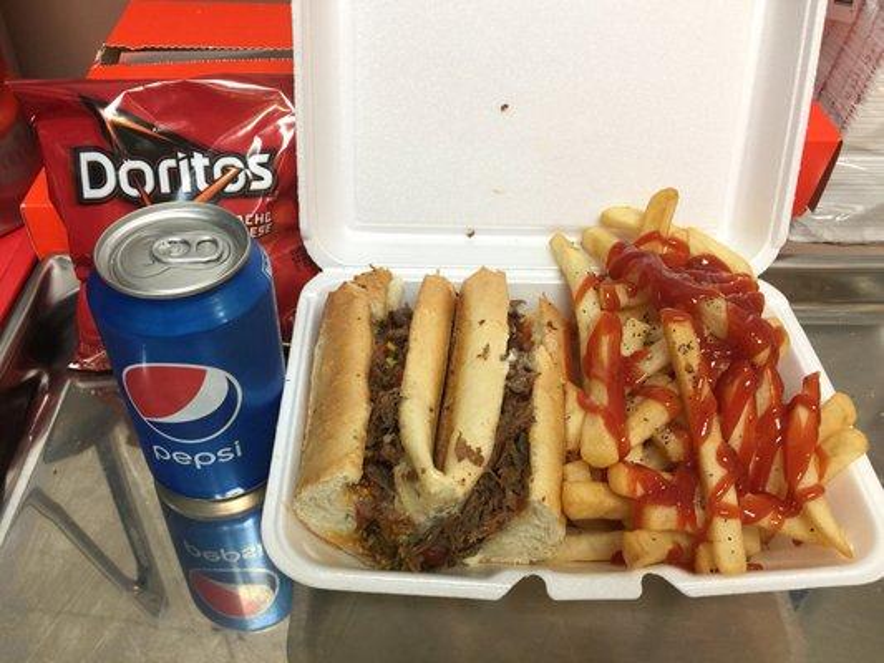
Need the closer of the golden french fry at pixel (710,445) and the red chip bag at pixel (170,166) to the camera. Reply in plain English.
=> Between the golden french fry at pixel (710,445) and the red chip bag at pixel (170,166), the one closer to the camera is the golden french fry.
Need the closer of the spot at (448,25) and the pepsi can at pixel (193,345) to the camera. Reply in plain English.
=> Between the spot at (448,25) and the pepsi can at pixel (193,345), the one closer to the camera is the pepsi can at pixel (193,345).
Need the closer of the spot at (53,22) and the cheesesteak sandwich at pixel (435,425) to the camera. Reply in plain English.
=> Between the spot at (53,22) and the cheesesteak sandwich at pixel (435,425), the one closer to the camera is the cheesesteak sandwich at pixel (435,425).
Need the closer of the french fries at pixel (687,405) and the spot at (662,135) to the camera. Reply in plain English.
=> Between the french fries at pixel (687,405) and the spot at (662,135), the one closer to the camera is the french fries at pixel (687,405).
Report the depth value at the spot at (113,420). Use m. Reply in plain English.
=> The z-distance from the camera to the spot at (113,420) is 0.595 metres.
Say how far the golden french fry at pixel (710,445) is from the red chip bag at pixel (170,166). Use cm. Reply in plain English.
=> From the golden french fry at pixel (710,445) to the red chip bag at pixel (170,166) it is 27.1 centimetres.
